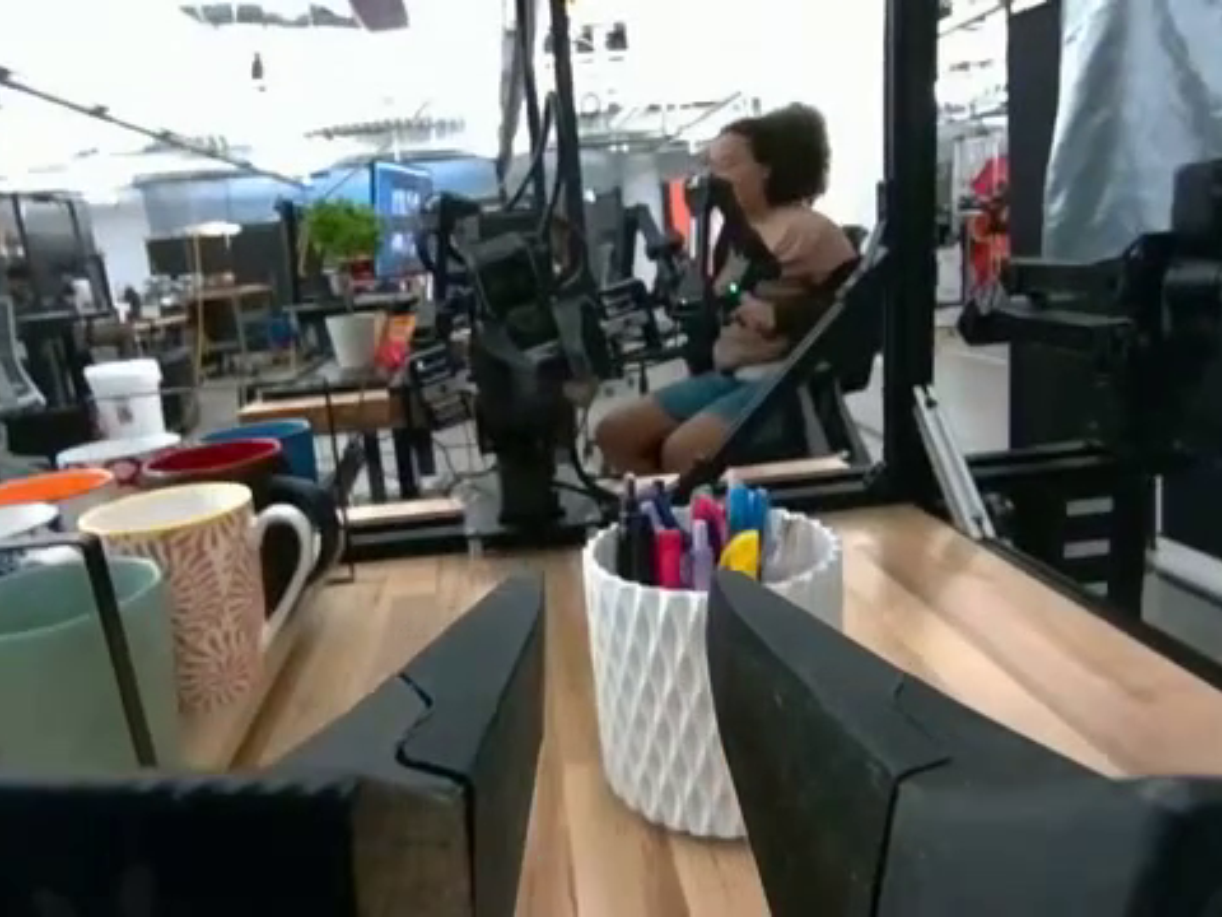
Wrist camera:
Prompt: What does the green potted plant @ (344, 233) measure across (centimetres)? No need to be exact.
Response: Roughly 21 cm

